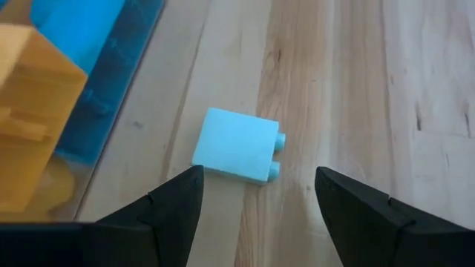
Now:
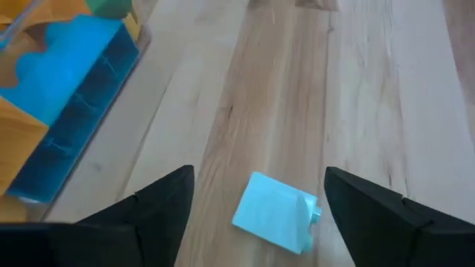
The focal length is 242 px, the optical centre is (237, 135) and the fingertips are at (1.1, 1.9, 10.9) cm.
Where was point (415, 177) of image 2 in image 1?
out of view
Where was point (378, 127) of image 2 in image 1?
[448, 64]
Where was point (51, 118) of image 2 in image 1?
[89, 66]
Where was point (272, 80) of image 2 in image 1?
[321, 20]
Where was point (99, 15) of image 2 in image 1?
out of view
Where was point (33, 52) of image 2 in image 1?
out of view
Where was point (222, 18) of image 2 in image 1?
out of view
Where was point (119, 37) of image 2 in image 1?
out of view
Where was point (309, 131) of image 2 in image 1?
[371, 72]
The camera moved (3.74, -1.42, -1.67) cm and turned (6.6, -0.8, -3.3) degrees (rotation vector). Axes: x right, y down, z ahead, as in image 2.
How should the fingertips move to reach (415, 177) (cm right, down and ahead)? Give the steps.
Same point in image 1: out of view, so can't triangulate
Depth by eye ≈ 15.3 cm
Right of the camera ≈ 11.4 cm
Down from the camera ≈ 2.7 cm
From the fingertips = (right, down, depth) - fingertips = (11.4, 2.7, 15.3) - (1.1, 1.9, 10.9) = (10.3, 0.8, 4.4) cm
Between the fingers? no
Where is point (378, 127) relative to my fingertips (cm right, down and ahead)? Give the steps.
Same point in image 1: (448, 64)
Lens distortion: small
Corrected for the turn = (448, 64) rotated by (-6.6, 0.8, 3.3) degrees = (452, 105)
Shift in x = 452 - 378 = 74 px
Pixels from centre = 452 - 237 = 215 px
Depth = (focal length · move right - pixels from centre · move ahead) / shift = (242 · 3.74 - 215 · (-1.67)) / 74 = (905.08 - (-359.05)) / 74 = 1264.13 / 74 = 17.1 cm
Right of the camera = (x - centre x) · depth / focal length = (378 - 237) · 17.1 / 242 = 10.0 cm
Down from the camera = (y - centre y) · depth / focal length = (127 - 135) · 17.1 / 242 = -0.6 cm
From the fingertips = (right, down, depth) - fingertips = (10.0, -0.6, 17.1) - (1.1, 1.9, 10.9) = (8.9, -2.5, 6.2) cm
Between the fingers? no
